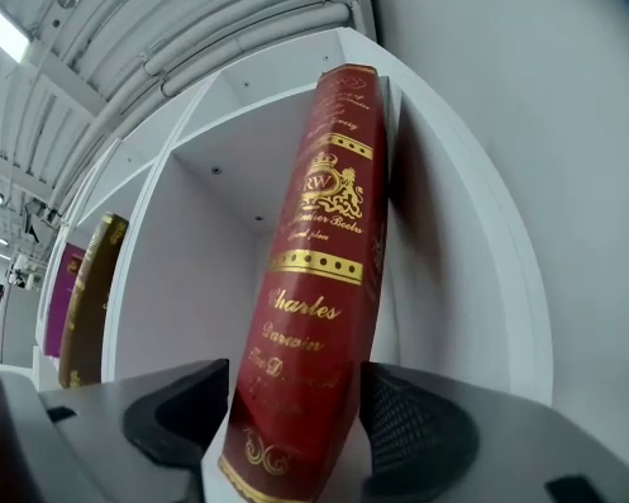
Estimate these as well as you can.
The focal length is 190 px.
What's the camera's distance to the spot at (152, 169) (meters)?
0.190 meters

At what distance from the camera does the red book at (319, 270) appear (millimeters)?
70 millimeters

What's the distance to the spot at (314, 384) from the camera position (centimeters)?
5.7 centimeters

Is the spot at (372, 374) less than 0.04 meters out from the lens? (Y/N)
N

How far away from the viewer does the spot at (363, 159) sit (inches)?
3.6 inches

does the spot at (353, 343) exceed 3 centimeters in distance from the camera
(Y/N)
Y

